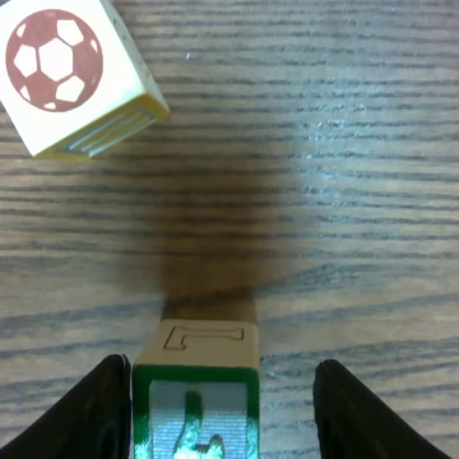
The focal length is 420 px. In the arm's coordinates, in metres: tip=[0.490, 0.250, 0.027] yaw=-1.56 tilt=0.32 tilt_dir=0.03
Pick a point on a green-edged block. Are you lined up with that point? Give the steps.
Green-edged block: at (194, 400)
Going straight down, the gripper lands at: (231, 379)
Gap right in the picture ≈ -0.008 m
Gap up in the picture ≈ 0.000 m
Picture right, in the arm's axes = (cos(yaw), sin(yaw)) = (cos(-1.56), sin(-1.56)) = (0.011, -1.000)
Picture up, in the arm's axes = (-sin(yaw), cos(yaw)) = (1.000, 0.011)
Move = gap right * picture right + gap up * picture up = -0.008 * (0.011, -1.000) + 0.000 * (1.000, 0.011) = (0.000, 0.008) m
New position = tip + move = (0.490, 0.250) + (0.000, 0.008) = (0.490, 0.258) m
Length of the move = sqrt(0.000^2 + 0.008^2) = 0.008 m
Lined up (within 0.02 m)? 0.008 < 0.02, so yes
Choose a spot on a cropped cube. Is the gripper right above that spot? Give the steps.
Cropped cube: at (59, 56)
Going straight down, the gripper lands at: (231, 379)
Gap right in the picture ≈ -0.036 m
Gap up in the picture ≈ 0.071 m
Picture right, in the arm's axes = (cos(yaw), sin(yaw)) = (cos(-1.56), sin(-1.56)) = (0.011, -1.000)
Picture up, in the arm's axes = (-sin(yaw), cos(yaw)) = (1.000, 0.011)
Move = gap right * picture right + gap up * picture up = -0.036 * (0.011, -1.000) + 0.071 * (1.000, 0.011) = (0.071, 0.037) m
New position = tip + move = (0.490, 0.250) + (0.071, 0.037) = (0.561, 0.287) m
Length of the move = sqrt(0.071^2 + 0.037^2) = 0.080 m
Lined up (within 0.02 m)? 0.080 >= 0.02, so no
